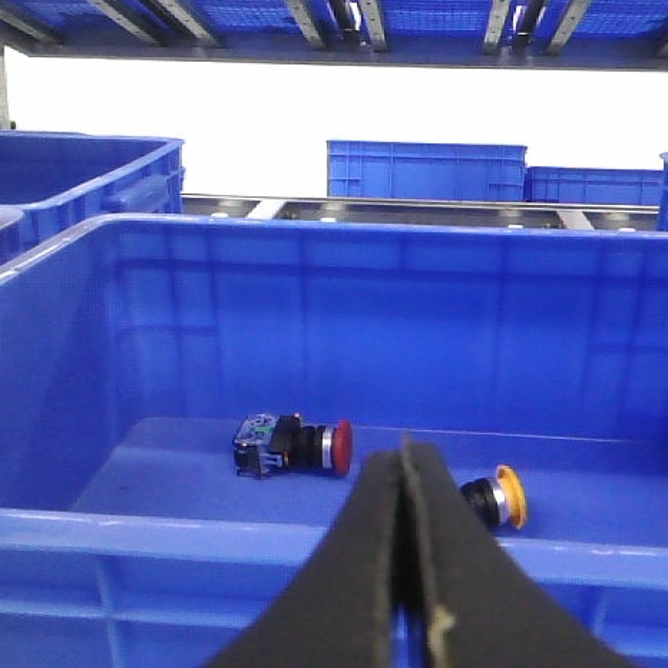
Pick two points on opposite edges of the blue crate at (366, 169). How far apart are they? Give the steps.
Real span ~ 42.0 cm
Edges: (329, 168), (524, 173)
Span in pixels = sqrt((524 - 329)**2 + (173 - 168)**2) = 195 px
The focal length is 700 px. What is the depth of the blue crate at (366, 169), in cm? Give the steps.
Distance = focal length * real span / span in pixels = 700 * 42.0 / 195 = 150.8 cm
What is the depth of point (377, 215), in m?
1.166
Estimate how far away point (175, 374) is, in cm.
52.9
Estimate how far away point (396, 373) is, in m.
0.517
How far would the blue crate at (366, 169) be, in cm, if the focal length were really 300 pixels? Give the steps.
Distance = focal length * real span / span in pixels = 300 * 42.0 / 195 = 64.6 cm
